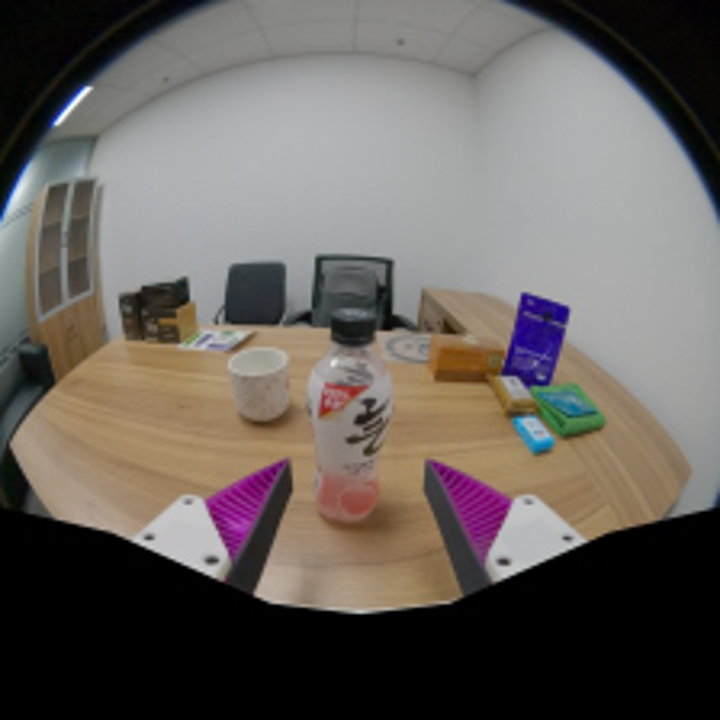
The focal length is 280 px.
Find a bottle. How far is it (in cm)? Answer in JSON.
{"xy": [348, 387], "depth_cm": 18.4}
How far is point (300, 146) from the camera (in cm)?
141.0
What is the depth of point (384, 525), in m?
0.26
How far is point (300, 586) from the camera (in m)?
0.18
